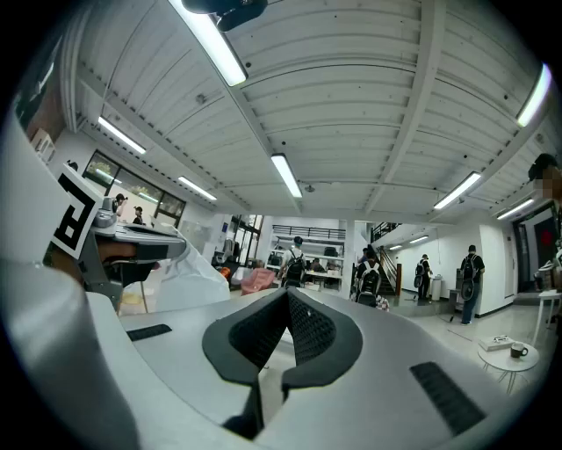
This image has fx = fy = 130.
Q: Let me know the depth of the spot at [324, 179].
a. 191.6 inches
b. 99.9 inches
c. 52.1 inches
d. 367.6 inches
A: b
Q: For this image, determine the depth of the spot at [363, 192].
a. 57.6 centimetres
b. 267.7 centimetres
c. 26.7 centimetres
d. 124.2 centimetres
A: b
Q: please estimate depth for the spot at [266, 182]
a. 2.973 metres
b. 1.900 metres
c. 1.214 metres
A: a
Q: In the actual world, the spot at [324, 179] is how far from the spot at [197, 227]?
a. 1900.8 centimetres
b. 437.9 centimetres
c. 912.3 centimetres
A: b
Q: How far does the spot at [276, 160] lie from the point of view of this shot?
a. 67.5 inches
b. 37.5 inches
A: a
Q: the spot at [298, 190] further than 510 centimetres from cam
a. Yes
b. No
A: b
